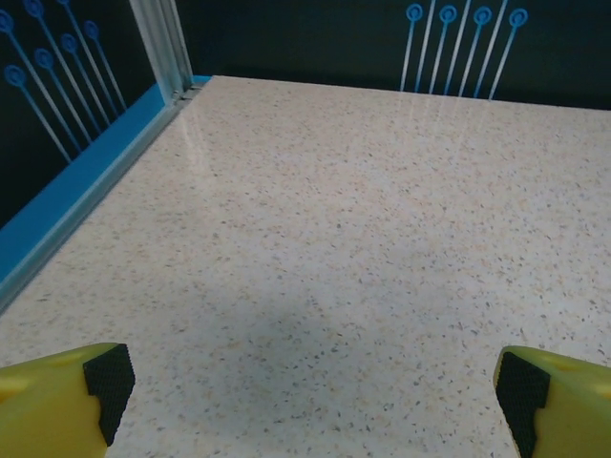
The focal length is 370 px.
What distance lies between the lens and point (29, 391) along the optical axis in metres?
0.067

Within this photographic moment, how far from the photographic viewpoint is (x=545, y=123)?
0.413 metres

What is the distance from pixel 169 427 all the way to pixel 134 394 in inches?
1.26

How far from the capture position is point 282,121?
1.409ft

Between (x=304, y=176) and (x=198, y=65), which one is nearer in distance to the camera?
(x=304, y=176)

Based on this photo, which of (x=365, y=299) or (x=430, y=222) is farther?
(x=430, y=222)

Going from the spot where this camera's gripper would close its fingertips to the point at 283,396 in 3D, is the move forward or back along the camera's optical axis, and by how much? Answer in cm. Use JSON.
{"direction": "forward", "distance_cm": 12.8}

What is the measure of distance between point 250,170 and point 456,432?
0.275 meters

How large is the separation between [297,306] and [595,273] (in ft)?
0.733

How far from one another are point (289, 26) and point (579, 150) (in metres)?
0.360

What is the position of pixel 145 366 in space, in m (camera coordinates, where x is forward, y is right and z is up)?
(0.236, -0.102, -0.089)

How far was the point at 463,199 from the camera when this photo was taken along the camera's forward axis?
333 millimetres

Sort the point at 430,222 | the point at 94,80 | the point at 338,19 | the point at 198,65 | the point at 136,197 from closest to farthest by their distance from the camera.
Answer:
1. the point at 430,222
2. the point at 136,197
3. the point at 94,80
4. the point at 338,19
5. the point at 198,65

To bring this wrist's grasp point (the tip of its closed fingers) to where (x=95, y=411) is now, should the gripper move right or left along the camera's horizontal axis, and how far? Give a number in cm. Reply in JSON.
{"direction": "left", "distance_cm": 4.7}

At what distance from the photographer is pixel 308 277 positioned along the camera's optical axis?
0.280 meters

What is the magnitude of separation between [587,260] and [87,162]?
489 millimetres

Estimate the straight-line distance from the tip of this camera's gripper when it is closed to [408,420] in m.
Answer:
0.151

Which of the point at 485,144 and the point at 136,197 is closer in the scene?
the point at 136,197

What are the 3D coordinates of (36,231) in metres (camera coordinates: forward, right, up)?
(0.352, -0.257, -0.003)

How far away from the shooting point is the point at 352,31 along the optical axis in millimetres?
452

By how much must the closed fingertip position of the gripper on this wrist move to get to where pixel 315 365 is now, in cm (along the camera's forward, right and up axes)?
(14.1, 0.5, -5.2)

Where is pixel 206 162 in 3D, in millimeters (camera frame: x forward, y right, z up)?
(381, -101, 67)

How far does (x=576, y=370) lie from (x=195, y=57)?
569 mm

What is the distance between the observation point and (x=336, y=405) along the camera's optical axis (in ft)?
0.713

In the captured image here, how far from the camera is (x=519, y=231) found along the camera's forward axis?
305 mm

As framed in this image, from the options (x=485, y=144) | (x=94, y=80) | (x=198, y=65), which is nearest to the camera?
(x=485, y=144)

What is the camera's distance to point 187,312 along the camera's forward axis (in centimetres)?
26.3
